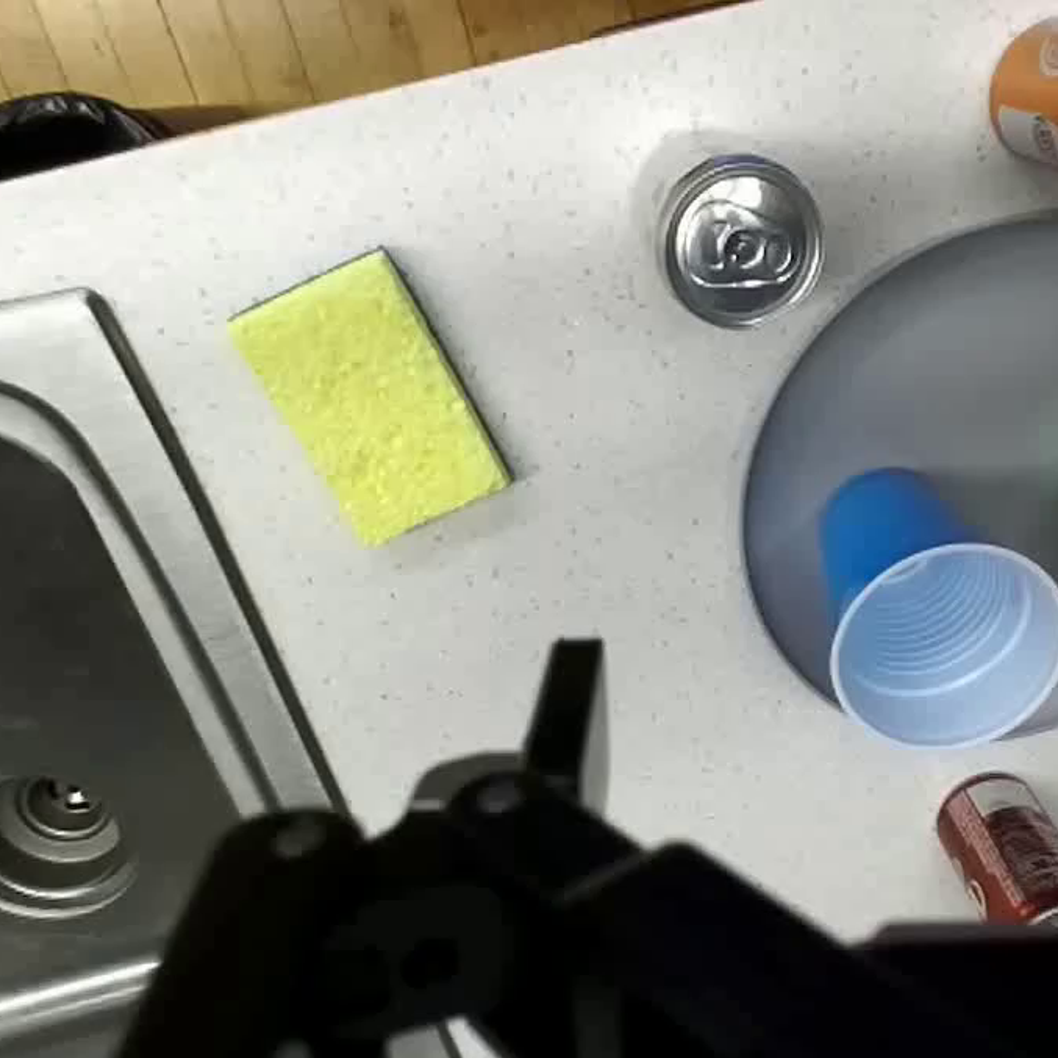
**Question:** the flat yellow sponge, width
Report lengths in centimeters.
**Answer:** Around 7.1 centimetres across.

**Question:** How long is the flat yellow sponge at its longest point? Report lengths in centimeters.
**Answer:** My estimate is 10.8 centimetres.

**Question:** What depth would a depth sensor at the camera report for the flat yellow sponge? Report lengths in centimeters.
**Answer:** About 46.7 centimetres.

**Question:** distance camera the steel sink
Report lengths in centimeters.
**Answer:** Around 45.5 centimetres.

